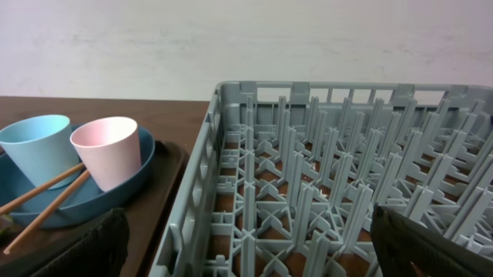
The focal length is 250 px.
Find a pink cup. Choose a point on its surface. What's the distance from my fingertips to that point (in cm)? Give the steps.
Where the fingertips would meet: at (243, 229), depth: about 9.5 cm
Pink cup: at (108, 168), depth: about 30.0 cm
Forward = object depth - fingertip depth = 30.0 - 9.5 = 20.5 cm
Right of the fingertips: about -16.3 cm
Down from the fingertips: about 0.3 cm
Distance = sqrt(forward^2 + right^2 + down^2) = sqrt(20.5^2 + (-16.3)^2 + 0.3^2) = 26.2 cm
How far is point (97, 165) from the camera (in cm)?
29.5
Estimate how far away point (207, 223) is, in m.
0.271
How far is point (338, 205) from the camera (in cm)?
30.1
